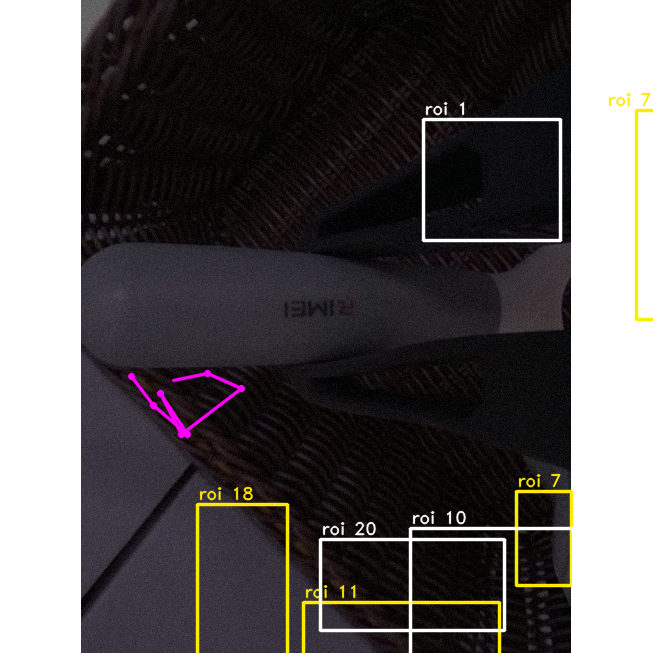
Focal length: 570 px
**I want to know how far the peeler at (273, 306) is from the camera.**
Approx. 11.3cm.

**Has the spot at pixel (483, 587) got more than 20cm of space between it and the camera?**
Yep.

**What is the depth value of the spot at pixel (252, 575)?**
Approx. 19.3cm.

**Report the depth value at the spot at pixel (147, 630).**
Approx. 15.3cm.

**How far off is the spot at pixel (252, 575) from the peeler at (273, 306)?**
Approx. 12.3cm.

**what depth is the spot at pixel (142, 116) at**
Approx. 18.7cm.

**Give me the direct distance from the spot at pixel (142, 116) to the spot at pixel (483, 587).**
Approx. 23.5cm.

